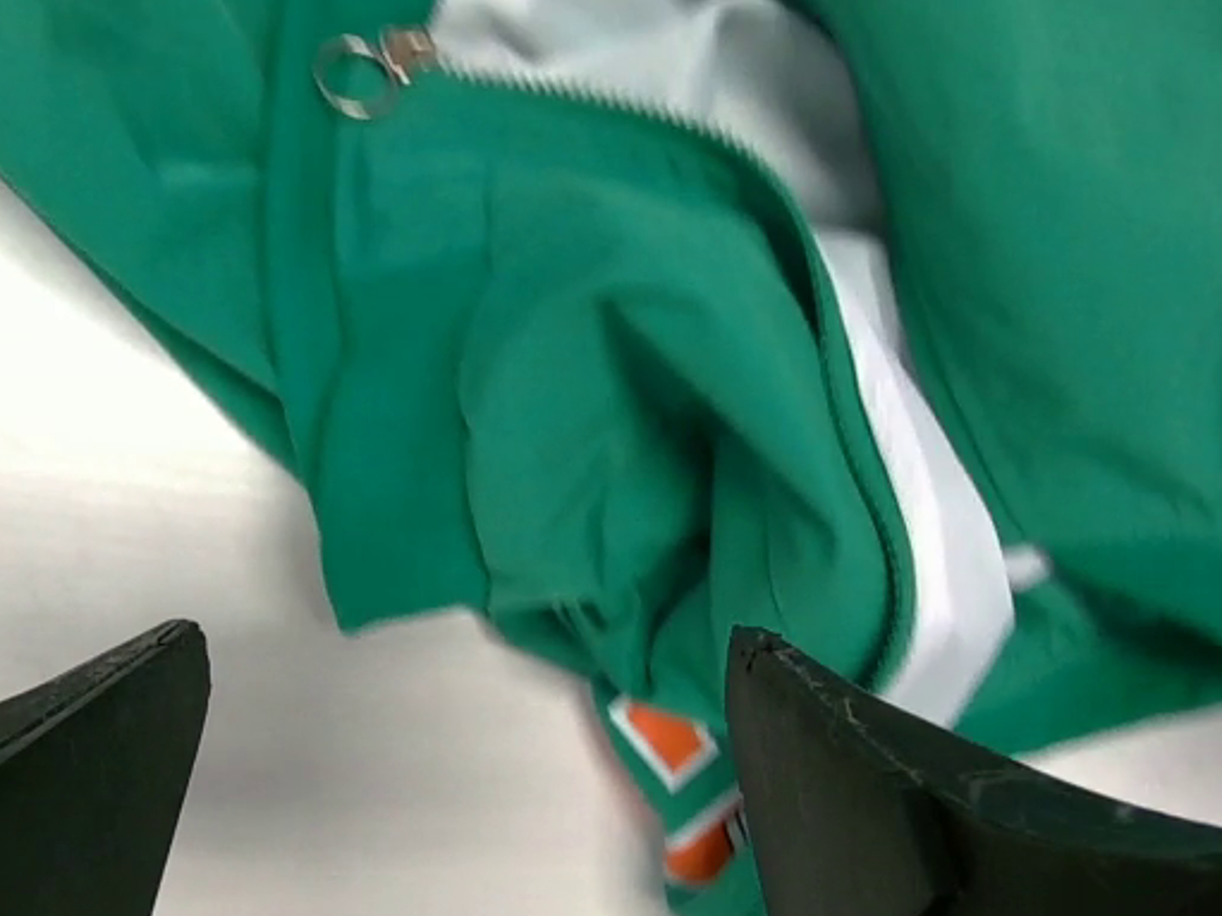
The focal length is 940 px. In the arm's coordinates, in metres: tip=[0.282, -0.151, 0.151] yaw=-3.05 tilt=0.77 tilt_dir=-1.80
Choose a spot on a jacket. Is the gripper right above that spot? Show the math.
Jacket: pixel (584, 316)
Spot straight below the gripper: (359, 533)
Gap right in the picture ≈ 0.046 m
Gap up in the picture ≈ 0.056 m
Picture right, in the arm's axes = (cos(yaw), sin(yaw)) = (cos(-3.05), sin(-3.05)) = (-0.996, -0.091)
Picture up, in the arm's axes = (-sin(yaw), cos(yaw)) = (0.091, -0.996)
Move = gap right × picture right + gap up × picture up = 0.046 × (-0.996, -0.091) + 0.056 × (0.091, -0.996) = (-0.041, -0.060) m
New position = tip + move = (0.282, -0.151) + (-0.041, -0.060) = (0.241, -0.211) m
Distance to move = √((-0.041)² + (-0.060)²) = 0.073 m
Lined up (within 0.02 m)? 0.073 ≥ 0.02, so no
